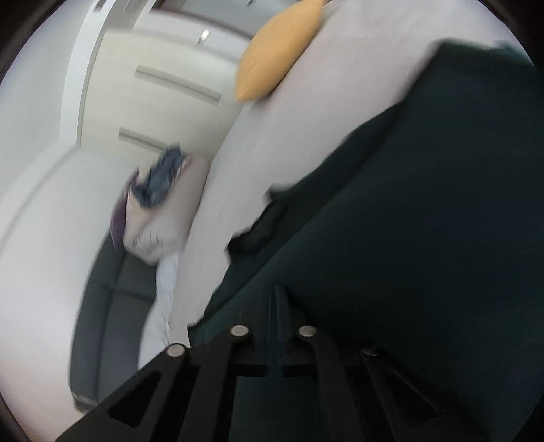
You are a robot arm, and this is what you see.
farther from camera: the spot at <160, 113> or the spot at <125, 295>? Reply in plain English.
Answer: That's the spot at <160, 113>.
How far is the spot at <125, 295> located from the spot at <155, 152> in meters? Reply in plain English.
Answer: It's about 1.55 meters.
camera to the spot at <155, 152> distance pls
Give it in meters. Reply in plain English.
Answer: About 1.91 meters.
